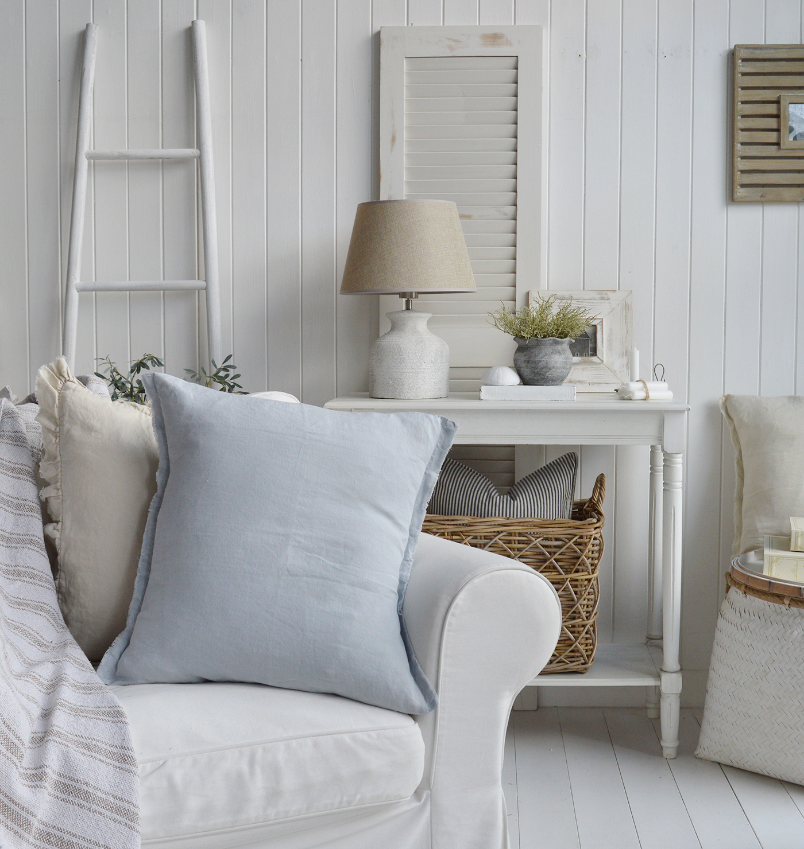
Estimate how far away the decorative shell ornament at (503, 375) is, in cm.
199.6
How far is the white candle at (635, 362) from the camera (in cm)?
208.8
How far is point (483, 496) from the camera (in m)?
1.953
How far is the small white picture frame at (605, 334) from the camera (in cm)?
221.9
